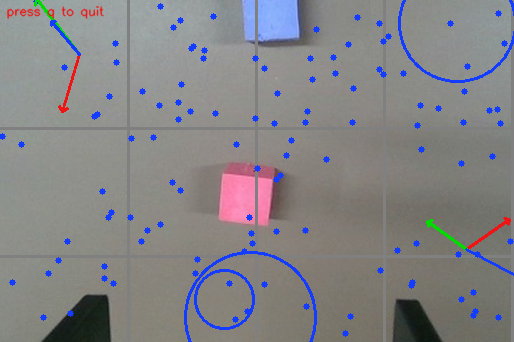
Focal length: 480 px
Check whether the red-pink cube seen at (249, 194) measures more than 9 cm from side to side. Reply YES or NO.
NO
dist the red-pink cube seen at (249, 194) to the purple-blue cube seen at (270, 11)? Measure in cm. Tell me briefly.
Looks like 21.2 cm.
